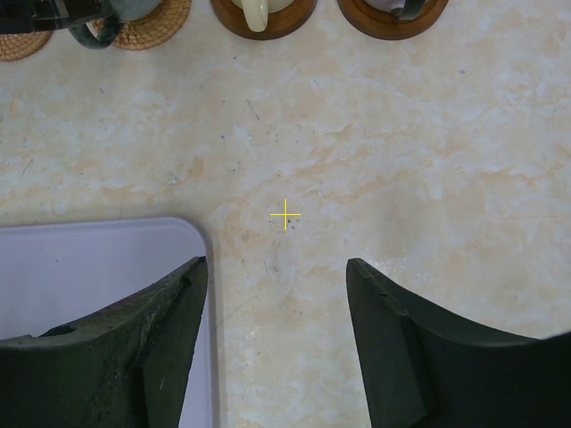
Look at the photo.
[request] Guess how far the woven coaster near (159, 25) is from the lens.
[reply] Roughly 344 millimetres.
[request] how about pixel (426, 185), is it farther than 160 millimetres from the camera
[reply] Yes.
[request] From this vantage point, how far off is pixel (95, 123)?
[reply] Roughly 339 millimetres.
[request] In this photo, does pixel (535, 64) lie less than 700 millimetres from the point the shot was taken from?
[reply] Yes.
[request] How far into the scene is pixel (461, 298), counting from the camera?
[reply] Roughly 303 millimetres.
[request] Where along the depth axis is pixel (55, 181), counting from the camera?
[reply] Roughly 333 millimetres.
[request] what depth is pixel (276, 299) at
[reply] Roughly 310 millimetres.
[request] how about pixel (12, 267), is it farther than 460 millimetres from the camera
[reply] No.
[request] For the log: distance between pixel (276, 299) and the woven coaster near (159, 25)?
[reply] Roughly 290 millimetres.
